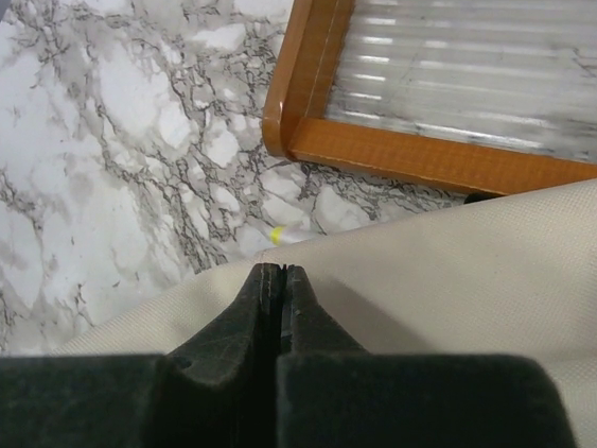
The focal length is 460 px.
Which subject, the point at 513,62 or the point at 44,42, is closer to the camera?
the point at 513,62

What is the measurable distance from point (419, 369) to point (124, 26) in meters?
0.363

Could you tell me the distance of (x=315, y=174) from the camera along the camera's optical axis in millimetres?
247

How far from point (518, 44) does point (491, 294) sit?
0.118 metres

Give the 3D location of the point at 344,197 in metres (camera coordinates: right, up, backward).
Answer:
(0.024, 0.014, -0.238)

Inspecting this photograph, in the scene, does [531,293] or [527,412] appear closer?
[527,412]

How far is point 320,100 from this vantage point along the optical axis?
0.238 metres

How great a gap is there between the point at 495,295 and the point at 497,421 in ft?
0.489

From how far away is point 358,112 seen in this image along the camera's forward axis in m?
0.237

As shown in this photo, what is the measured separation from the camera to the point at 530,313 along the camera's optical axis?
0.531ft

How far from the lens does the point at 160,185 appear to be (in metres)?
0.297

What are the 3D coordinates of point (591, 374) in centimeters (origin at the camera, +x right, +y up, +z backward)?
(9.7, -5.0, -15.1)

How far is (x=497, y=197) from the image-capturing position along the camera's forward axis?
7.18 inches

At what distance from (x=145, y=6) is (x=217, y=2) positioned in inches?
2.59

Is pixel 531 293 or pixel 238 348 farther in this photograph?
pixel 531 293

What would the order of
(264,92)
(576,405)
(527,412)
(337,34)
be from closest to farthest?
(527,412) < (576,405) < (337,34) < (264,92)

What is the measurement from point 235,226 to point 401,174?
0.108 metres

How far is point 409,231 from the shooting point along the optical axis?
0.182 metres

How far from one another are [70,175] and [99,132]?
0.040 m

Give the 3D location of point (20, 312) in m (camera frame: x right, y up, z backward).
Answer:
(-0.210, -0.067, -0.348)

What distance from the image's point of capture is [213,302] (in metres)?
0.175

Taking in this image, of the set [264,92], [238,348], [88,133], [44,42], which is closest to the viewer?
[238,348]

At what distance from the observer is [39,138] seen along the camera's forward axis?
14.25 inches
